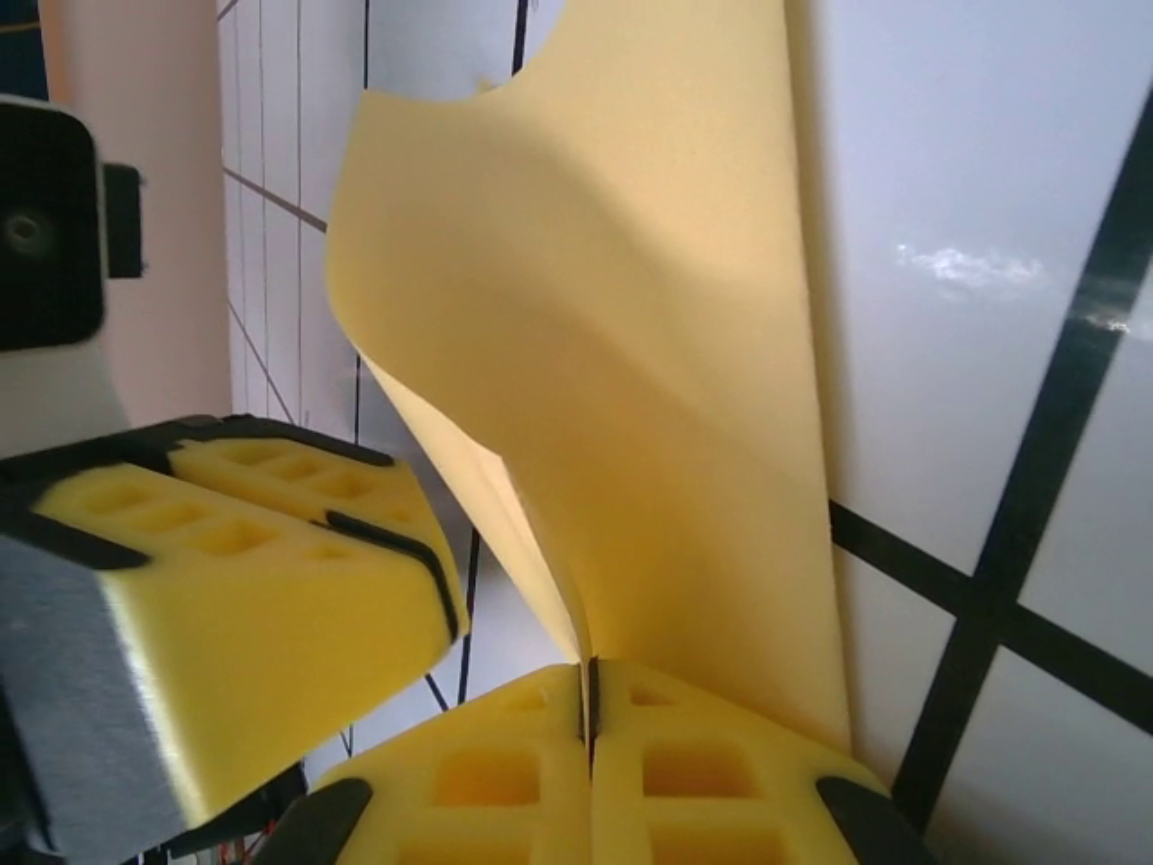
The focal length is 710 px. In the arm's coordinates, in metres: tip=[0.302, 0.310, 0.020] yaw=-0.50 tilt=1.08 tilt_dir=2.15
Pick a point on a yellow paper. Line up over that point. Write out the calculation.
Yellow paper: pixel (566, 271)
Going straight down, the gripper lands at: (664, 684)
Offset right in the picture: about -0.010 m
Offset up in the picture: about 0.058 m
Picture right, in the arm's axes = (cos(yaw), sin(yaw)) = (cos(-0.50), sin(-0.50)) = (0.878, -0.479)
Picture up, in the arm's axes = (-sin(yaw), cos(yaw)) = (0.479, 0.878)
Move = offset right * picture right + offset up * picture up = -0.010 * (0.878, -0.479) + 0.058 * (0.479, 0.878) = (0.019, 0.056) m
Target = tip + move = (0.302, 0.310) + (0.019, 0.056) = (0.321, 0.366) m
Length of the move = sqrt(0.019^2 + 0.056^2) = 0.059 m
Already lined up (within 0.02 m)? 0.059 >= 0.02, so no
